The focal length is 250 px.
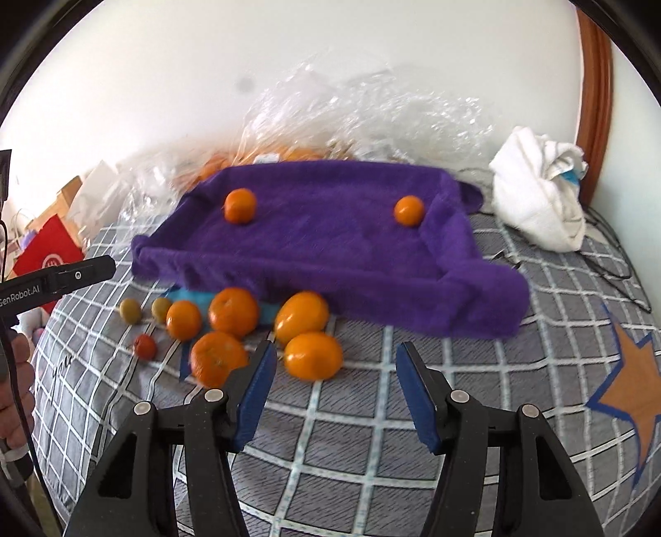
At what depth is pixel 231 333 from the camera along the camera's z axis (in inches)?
6.84

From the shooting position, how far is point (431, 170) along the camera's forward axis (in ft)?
0.922

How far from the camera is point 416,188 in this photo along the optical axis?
0.953ft

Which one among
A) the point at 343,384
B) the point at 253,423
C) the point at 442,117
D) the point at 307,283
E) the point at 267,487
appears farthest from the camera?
the point at 442,117

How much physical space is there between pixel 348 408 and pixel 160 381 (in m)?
0.148

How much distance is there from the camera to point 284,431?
13.4 centimetres

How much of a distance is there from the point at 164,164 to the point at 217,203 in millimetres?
177

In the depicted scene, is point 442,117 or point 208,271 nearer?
point 208,271

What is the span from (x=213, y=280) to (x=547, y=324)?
28.7 centimetres

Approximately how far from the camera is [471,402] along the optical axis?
0.224ft

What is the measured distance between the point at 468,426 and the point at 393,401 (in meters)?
0.090

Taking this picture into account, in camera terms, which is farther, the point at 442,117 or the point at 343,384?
the point at 442,117

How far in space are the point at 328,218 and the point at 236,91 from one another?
0.367 metres

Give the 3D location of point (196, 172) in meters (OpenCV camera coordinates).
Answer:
(-0.230, -0.181, 0.349)

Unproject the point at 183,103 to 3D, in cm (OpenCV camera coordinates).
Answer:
(-33.3, -39.1, 38.1)

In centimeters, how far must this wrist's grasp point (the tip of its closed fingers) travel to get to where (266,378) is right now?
4.5

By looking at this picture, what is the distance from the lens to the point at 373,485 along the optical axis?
0.107 m

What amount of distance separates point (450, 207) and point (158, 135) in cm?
65.4

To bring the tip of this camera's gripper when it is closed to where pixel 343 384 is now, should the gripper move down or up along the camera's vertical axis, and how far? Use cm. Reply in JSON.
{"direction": "down", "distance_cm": 3.0}

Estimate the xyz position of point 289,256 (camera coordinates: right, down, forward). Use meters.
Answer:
(-0.043, -0.024, 0.237)

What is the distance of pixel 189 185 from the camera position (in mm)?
338

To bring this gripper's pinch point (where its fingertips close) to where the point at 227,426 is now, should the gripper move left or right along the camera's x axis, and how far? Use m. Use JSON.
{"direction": "left", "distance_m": 0.034}

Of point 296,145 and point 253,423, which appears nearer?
point 253,423

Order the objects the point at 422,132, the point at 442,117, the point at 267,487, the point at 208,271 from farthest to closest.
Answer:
the point at 422,132 > the point at 442,117 > the point at 208,271 > the point at 267,487

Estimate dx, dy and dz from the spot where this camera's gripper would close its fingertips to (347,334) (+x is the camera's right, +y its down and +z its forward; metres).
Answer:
(0.007, 0.002, 0.052)

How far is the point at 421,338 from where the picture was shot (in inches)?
6.73

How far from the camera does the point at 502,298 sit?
0.473ft
